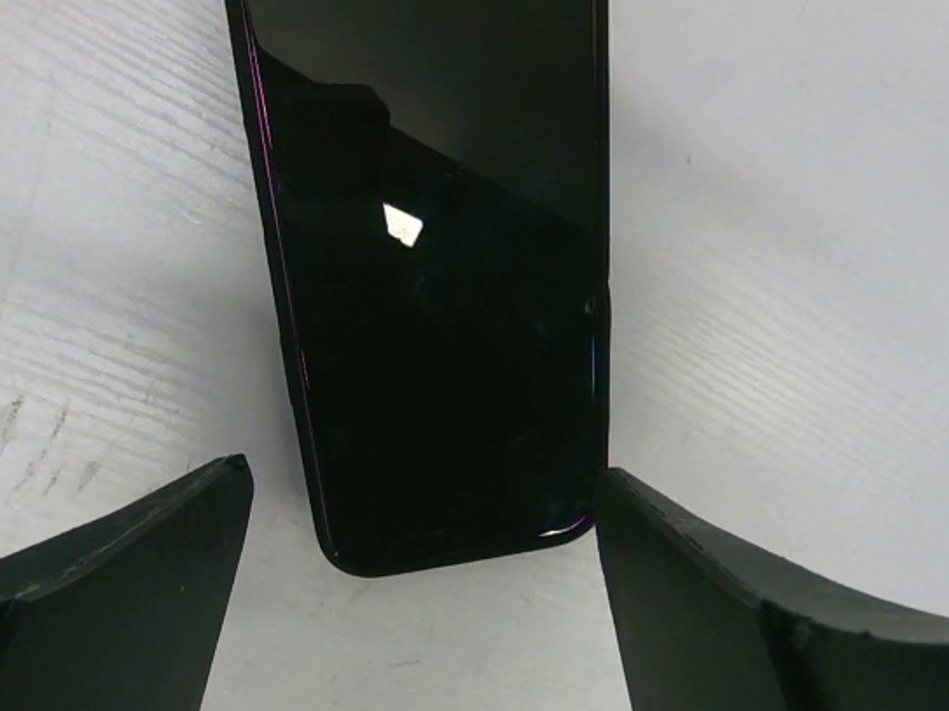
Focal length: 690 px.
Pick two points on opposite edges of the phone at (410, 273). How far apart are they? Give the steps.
True span ~ 7.6 cm
Edges: (272, 274), (607, 272)
Apparent span = sqrt((607 - 272)**2 + (274 - 272)**2) = 335 px
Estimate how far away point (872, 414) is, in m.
0.196
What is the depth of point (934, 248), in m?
0.181
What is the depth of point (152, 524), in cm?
10.4
